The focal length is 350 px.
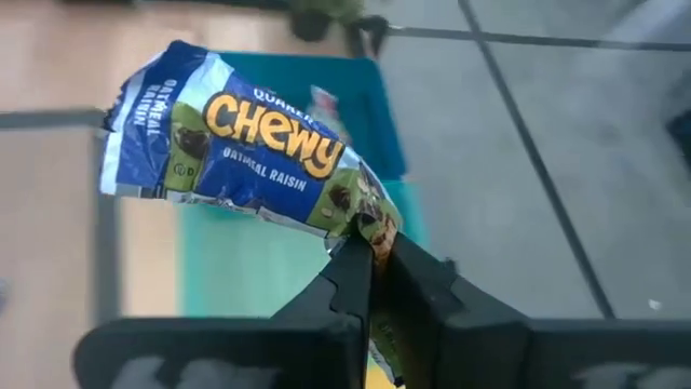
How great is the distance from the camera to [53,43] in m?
0.443

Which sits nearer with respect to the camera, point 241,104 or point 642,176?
point 241,104

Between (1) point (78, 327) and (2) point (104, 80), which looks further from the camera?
(2) point (104, 80)

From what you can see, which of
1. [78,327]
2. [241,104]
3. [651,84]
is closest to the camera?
[241,104]

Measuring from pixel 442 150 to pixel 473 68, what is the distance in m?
0.621

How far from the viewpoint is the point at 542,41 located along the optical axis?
2.186 m

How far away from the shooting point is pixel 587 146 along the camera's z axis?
1909 mm

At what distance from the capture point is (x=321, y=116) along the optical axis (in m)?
0.464

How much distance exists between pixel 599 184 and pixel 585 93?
0.630 metres

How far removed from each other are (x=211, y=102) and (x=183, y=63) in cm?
1.3

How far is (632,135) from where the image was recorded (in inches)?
80.18

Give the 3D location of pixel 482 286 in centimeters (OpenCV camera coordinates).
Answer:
(55.5, 38.8, 140.3)

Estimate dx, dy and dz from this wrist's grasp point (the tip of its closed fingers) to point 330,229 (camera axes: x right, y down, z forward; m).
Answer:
(-0.014, -0.008, -0.015)

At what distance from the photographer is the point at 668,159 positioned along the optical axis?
2.032 meters

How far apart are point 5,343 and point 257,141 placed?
0.392 m

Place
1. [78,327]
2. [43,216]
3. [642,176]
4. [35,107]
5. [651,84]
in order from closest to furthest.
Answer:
[78,327] < [43,216] < [35,107] < [642,176] < [651,84]

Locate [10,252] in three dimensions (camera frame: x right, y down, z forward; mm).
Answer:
(-330, 61, 340)

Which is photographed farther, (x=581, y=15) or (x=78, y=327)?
(x=581, y=15)

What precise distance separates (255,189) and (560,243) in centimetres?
183.3

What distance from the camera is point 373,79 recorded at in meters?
0.481

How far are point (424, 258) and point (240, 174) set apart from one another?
0.049m

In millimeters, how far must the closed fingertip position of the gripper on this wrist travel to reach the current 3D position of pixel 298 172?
38

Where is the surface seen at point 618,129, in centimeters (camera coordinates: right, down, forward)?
(161.4, -36.4, 203.4)

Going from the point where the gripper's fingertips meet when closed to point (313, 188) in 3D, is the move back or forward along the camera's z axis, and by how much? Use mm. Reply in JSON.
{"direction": "back", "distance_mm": 19}

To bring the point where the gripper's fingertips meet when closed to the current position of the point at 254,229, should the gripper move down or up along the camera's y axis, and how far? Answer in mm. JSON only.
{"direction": "down", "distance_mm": 27}

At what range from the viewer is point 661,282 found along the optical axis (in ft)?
5.396

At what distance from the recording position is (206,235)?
0.392m
